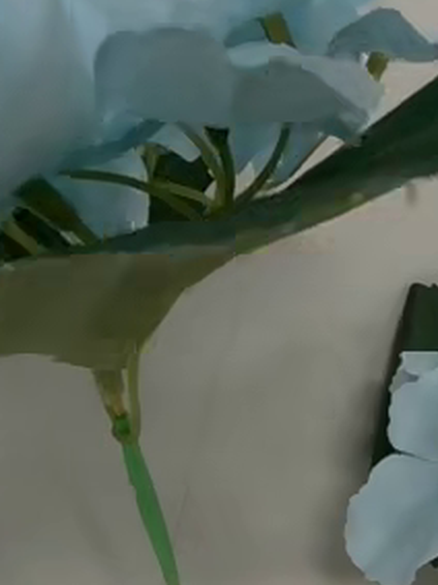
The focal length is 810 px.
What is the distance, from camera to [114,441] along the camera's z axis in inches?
8.30

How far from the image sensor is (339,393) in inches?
9.67

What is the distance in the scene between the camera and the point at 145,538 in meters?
0.22

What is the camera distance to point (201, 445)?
0.733 feet

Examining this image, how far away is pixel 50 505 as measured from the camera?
0.20 m

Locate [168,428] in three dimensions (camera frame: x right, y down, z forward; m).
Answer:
(-0.014, 0.037, 0.219)

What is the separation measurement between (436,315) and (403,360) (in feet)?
0.15

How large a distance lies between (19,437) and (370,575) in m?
0.10

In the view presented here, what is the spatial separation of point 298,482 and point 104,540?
0.203ft

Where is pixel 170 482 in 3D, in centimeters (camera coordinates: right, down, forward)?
(-1.3, 5.2, 21.9)

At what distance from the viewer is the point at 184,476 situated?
22.1 centimetres

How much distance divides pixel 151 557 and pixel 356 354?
0.284ft

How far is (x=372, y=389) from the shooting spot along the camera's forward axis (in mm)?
252

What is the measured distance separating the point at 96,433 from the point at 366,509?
0.07 metres

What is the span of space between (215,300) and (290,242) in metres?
0.03

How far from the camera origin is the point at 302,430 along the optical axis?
0.24m

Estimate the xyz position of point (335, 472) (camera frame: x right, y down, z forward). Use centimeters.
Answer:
(3.6, 5.6, 24.6)

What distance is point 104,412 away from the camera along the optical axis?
0.21 m
